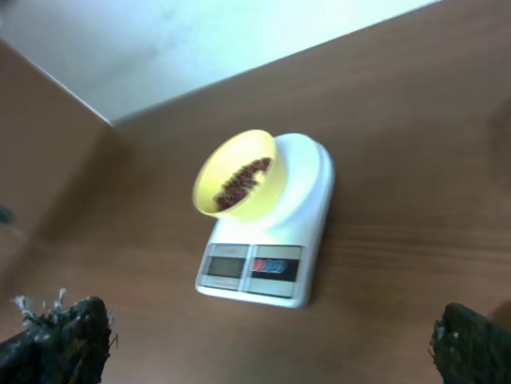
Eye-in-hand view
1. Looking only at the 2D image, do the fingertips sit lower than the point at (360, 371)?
No
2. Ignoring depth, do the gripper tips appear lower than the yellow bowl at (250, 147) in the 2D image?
Yes
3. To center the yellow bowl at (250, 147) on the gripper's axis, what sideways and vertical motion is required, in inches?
Left: 1.4 inches; down: 2.4 inches
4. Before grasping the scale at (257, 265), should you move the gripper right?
No
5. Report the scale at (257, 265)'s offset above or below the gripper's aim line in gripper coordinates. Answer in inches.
Down: 6.5 inches
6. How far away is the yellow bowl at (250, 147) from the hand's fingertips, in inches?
14.2 inches
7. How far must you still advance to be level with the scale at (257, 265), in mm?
248 millimeters
